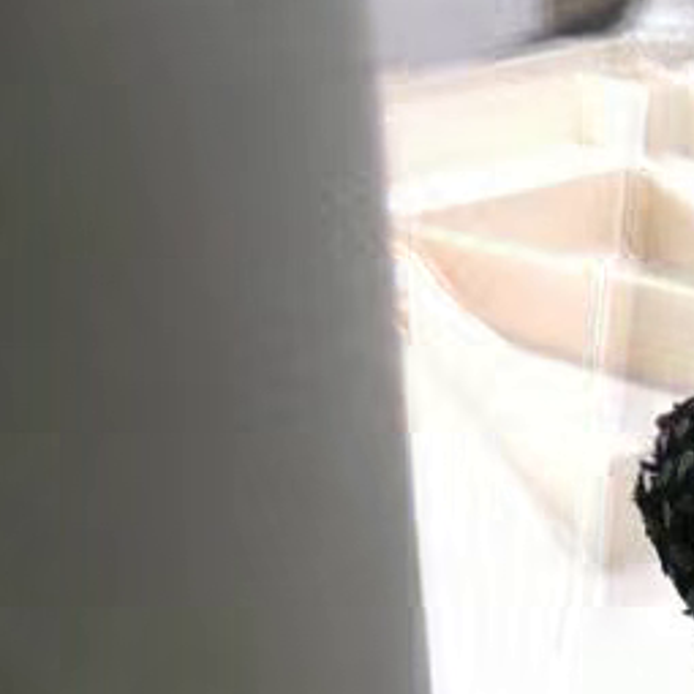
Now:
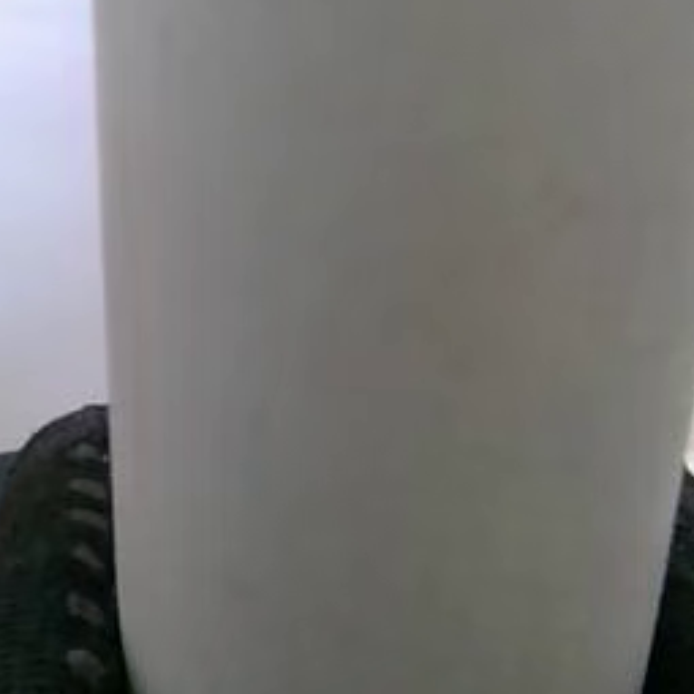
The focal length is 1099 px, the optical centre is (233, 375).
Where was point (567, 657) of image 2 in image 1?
moved
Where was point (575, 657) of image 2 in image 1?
moved
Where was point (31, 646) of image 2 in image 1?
on the gripper
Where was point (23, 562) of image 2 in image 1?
on the gripper
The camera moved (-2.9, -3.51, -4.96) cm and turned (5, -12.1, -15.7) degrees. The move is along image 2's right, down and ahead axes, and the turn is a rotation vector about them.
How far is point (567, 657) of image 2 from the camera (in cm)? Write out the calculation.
Same point in image 1: it moved, so can't triangulate
Estimated depth ≈ 5.8 cm
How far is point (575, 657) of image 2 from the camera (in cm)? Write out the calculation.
Same point in image 1: it moved, so can't triangulate
Estimated depth ≈ 5.8 cm
